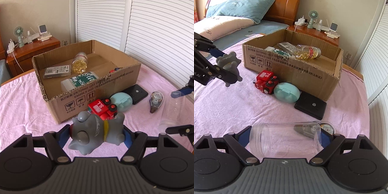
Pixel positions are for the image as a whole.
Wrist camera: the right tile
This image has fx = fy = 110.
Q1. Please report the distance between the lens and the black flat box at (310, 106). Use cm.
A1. 24.3 centimeters

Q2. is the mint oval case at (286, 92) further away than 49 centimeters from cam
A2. no

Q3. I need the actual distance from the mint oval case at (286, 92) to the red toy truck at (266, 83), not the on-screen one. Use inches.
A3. 2.0 inches

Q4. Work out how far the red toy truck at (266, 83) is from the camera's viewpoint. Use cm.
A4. 24.0 centimeters

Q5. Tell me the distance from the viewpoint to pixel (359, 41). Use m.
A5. 0.983 meters

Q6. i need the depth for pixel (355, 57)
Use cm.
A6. 112.3 centimeters

